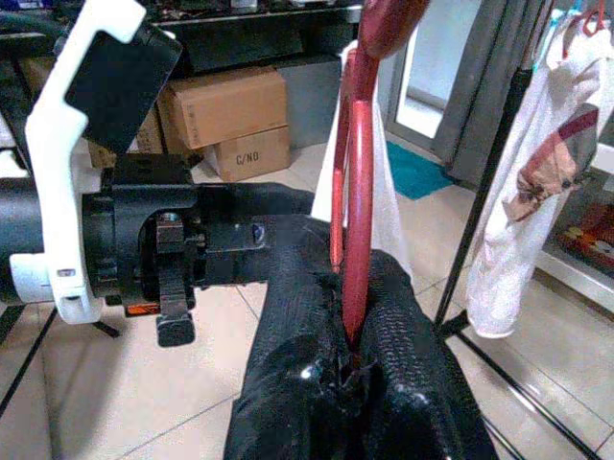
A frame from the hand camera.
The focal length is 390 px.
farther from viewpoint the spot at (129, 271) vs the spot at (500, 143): The spot at (500, 143)
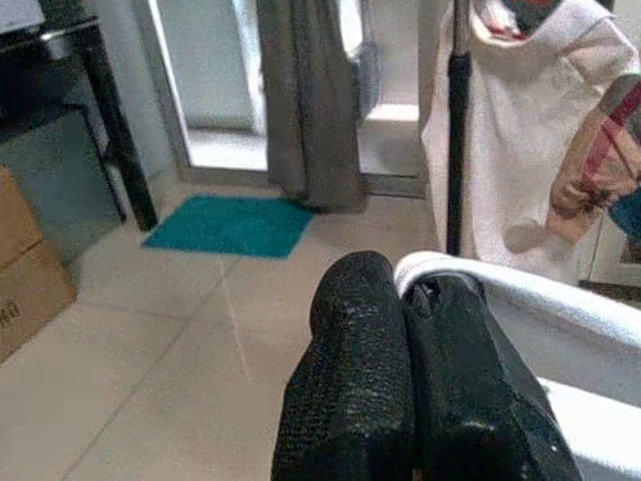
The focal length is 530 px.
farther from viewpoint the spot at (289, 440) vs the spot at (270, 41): The spot at (270, 41)
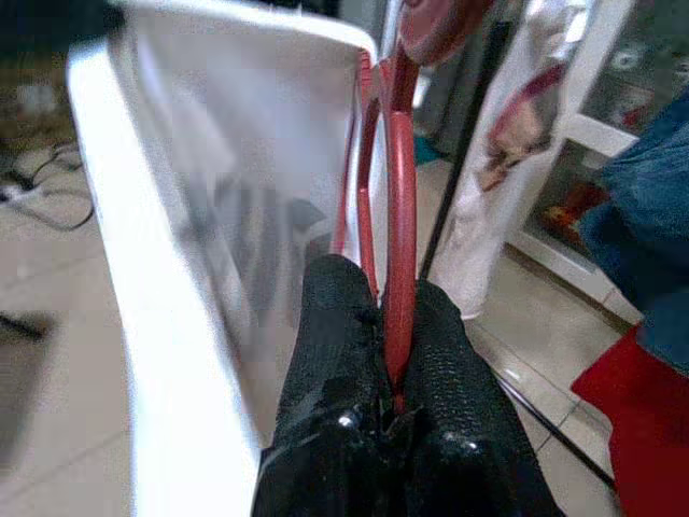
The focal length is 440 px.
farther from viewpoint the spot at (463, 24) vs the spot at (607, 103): The spot at (607, 103)
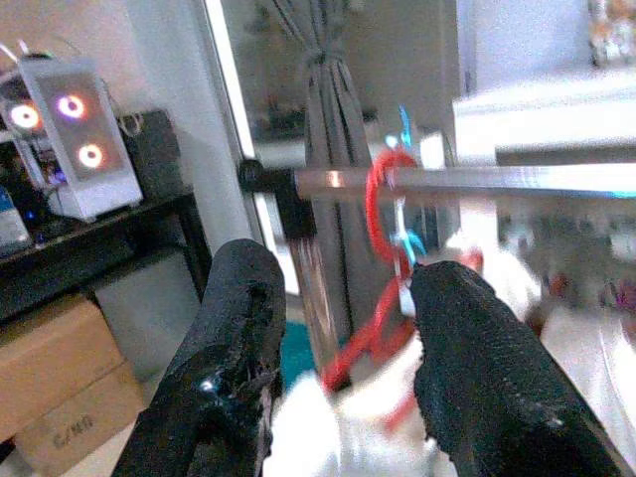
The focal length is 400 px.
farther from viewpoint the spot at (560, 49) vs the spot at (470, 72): The spot at (470, 72)
